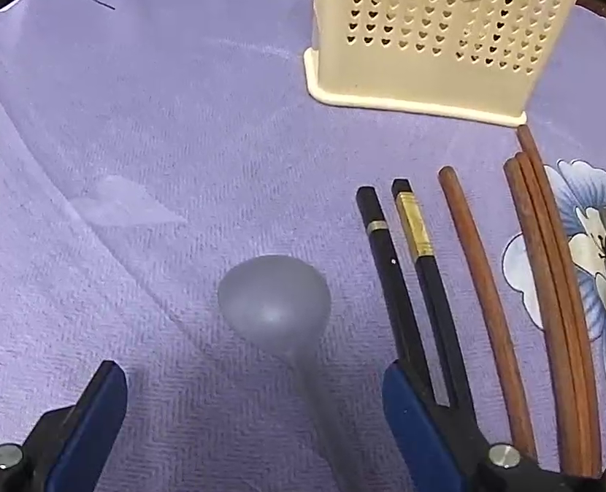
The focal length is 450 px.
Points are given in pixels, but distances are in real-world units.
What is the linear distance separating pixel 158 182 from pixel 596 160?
0.798ft

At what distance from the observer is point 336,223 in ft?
0.57

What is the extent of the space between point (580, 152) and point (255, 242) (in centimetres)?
20.3

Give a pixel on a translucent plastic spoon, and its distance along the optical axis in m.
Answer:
(276, 298), 0.149 m

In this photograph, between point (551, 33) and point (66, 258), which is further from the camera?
point (551, 33)

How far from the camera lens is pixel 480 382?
13.7 cm

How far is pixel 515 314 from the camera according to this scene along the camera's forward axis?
15.6 centimetres

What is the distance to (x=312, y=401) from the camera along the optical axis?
128 mm

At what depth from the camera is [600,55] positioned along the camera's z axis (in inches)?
13.08

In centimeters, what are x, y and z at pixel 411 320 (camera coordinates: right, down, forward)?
(3.7, 2.5, 14.7)

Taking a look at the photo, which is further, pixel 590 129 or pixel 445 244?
pixel 590 129

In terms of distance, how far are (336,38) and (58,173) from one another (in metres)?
0.14

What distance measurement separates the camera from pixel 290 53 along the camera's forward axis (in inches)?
10.07

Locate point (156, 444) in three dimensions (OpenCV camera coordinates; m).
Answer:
(-0.040, 0.057, 0.114)

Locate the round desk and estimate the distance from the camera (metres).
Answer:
[108,126], 0.197 metres

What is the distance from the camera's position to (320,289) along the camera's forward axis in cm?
15.4

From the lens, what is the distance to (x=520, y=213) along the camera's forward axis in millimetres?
187

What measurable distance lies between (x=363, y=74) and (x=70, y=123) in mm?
149

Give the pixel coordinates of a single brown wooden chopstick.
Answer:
(480, 287)

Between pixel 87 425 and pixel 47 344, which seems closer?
pixel 87 425
